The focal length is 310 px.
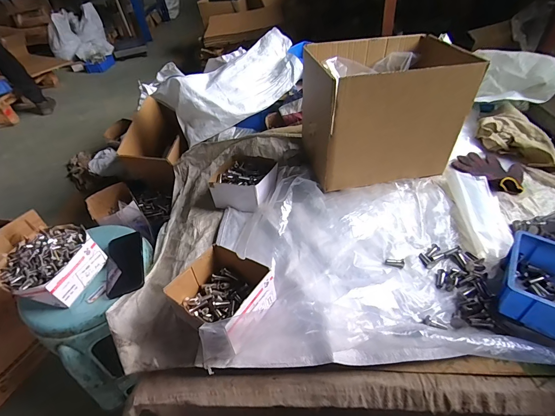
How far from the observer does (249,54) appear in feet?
3.480

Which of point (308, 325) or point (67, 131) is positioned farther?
point (67, 131)

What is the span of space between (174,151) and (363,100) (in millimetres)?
638

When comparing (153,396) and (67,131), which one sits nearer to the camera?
(153,396)

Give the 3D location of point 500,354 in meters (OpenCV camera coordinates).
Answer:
(0.337, 0.222, 0.471)

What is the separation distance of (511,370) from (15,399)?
1179 millimetres

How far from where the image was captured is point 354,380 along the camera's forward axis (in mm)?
501

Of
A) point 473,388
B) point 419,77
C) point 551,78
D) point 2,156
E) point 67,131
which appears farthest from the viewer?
point 67,131

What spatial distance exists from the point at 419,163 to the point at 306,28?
1693 mm

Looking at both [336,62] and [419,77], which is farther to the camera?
[336,62]

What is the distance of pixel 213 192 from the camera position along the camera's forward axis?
0.782 meters

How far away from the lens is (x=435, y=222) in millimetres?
714

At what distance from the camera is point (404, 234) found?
2.227 feet

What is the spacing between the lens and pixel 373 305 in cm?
54.6

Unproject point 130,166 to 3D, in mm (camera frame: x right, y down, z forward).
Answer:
(-591, -166, 1253)

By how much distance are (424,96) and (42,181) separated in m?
1.821

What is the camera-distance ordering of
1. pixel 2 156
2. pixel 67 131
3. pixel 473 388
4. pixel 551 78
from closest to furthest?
pixel 473 388
pixel 551 78
pixel 2 156
pixel 67 131

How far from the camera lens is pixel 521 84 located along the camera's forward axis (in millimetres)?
896

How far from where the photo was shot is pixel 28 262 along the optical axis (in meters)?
0.626

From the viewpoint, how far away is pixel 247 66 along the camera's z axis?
3.462 feet

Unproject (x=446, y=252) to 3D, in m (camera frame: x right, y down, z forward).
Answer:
(0.359, 0.093, 0.661)

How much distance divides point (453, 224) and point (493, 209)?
0.098 metres

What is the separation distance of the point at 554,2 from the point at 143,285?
1.584m
